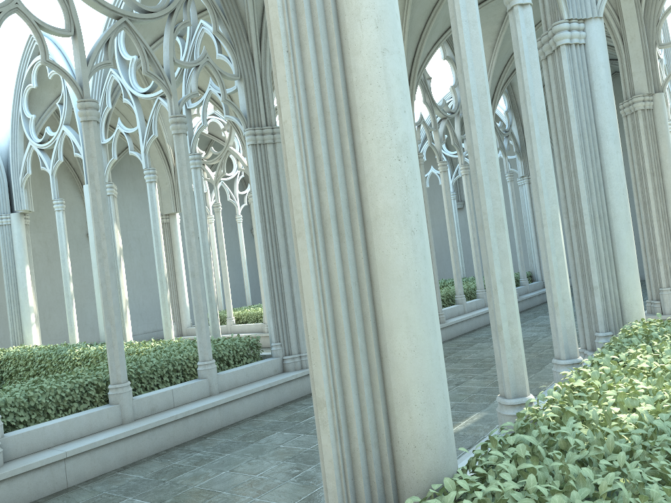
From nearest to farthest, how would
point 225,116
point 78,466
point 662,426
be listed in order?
point 662,426, point 78,466, point 225,116

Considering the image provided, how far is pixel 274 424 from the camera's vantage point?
7073 mm

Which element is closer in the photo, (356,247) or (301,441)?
(356,247)

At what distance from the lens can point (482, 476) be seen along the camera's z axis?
2.40 metres

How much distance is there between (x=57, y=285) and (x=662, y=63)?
1814 centimetres

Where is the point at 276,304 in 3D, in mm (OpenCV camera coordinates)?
(-893, 794, 8747)

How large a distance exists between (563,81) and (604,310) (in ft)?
7.96

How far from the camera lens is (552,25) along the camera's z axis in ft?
20.1

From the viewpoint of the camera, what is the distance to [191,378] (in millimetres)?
7891

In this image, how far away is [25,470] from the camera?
5.31 metres

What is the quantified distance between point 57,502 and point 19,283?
1002 centimetres

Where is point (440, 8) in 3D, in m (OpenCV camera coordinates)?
(2.19, -5.08, 12.17)

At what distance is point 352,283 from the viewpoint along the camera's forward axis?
7.63ft

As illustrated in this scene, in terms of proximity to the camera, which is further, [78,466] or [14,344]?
[14,344]

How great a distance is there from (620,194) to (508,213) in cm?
1886

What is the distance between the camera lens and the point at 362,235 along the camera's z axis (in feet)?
7.72

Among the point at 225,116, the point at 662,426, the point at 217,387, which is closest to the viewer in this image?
the point at 662,426

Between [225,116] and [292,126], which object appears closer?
[292,126]

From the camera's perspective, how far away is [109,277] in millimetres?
6596

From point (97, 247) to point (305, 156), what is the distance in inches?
197

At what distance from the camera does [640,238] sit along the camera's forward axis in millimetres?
10118

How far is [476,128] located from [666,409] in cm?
200

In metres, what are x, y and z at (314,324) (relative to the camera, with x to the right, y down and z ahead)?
(-0.08, 0.29, 2.29)
